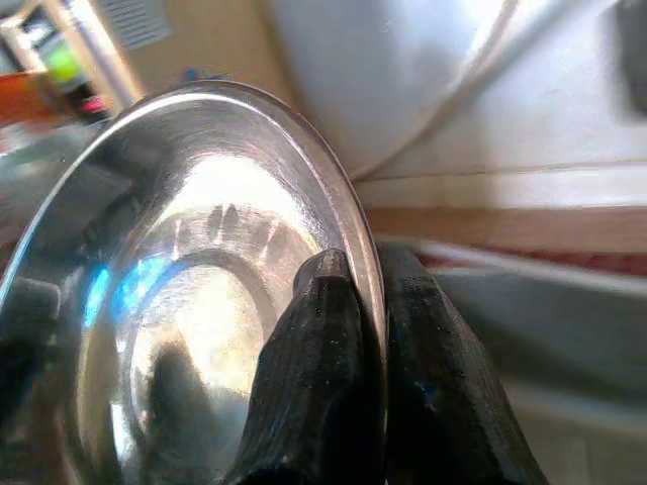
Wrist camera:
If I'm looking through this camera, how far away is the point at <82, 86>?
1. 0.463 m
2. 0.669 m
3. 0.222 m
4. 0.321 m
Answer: 4
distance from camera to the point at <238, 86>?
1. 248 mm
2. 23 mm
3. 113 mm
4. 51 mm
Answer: 3
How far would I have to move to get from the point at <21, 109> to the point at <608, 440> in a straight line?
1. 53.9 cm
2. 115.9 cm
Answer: 1
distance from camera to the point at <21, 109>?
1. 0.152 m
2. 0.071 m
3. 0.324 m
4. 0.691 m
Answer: 3
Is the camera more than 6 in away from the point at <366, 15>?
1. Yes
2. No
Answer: 1
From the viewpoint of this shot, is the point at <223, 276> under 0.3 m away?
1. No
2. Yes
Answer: 2
